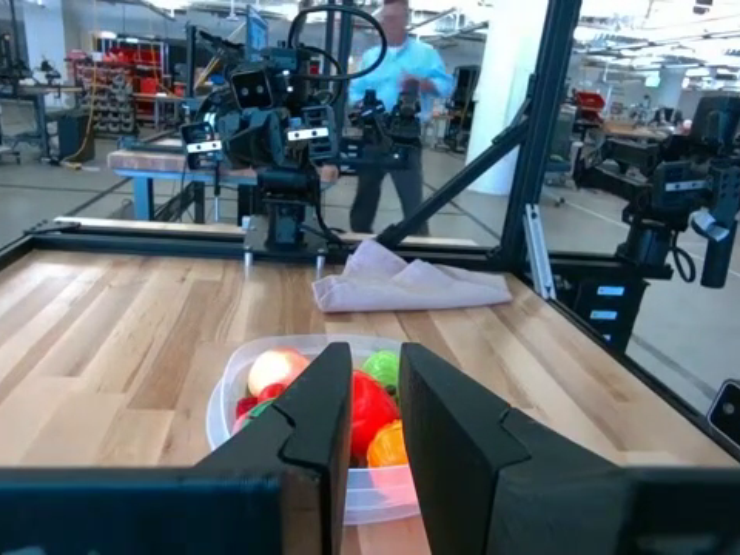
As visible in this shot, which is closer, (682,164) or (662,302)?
(682,164)

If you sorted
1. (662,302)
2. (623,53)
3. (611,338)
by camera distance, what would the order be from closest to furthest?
1. (611,338)
2. (662,302)
3. (623,53)

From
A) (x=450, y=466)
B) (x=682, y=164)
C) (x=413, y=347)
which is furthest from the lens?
(x=682, y=164)

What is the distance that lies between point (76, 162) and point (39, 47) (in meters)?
1.035

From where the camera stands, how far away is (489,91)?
4179 millimetres

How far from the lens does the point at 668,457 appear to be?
1.318 feet

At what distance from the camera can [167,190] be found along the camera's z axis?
2331mm

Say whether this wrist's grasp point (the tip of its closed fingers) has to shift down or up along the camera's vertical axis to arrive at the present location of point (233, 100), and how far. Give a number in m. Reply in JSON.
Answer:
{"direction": "up", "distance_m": 0.224}

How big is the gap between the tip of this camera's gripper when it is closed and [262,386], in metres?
0.263

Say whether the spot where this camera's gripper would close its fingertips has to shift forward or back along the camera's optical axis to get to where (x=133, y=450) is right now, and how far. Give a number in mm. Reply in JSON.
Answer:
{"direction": "forward", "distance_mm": 228}

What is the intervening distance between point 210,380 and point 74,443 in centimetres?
11.8

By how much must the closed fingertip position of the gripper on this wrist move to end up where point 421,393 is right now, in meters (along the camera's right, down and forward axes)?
(0.006, 0.000, -0.023)

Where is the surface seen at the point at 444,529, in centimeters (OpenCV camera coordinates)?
(1.2, 3.9, 7.8)

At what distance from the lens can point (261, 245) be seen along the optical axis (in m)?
0.741

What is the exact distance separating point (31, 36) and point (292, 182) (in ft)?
16.298

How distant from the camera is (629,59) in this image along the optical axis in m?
4.349

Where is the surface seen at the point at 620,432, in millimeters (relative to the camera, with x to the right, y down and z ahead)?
(207, 129, 425)

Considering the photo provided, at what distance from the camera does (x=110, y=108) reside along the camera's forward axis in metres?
4.467

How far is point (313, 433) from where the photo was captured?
0.217 ft

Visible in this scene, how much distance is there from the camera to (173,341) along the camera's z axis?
0.483 m

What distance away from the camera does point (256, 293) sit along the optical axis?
0.615 meters

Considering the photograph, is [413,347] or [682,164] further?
[682,164]

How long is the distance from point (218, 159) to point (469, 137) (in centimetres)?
400.6

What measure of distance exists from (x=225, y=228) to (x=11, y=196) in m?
3.497

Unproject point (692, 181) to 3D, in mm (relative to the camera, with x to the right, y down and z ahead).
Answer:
(433, -129, 697)

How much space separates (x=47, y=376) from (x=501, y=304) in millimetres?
512

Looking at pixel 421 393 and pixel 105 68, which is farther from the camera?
pixel 105 68
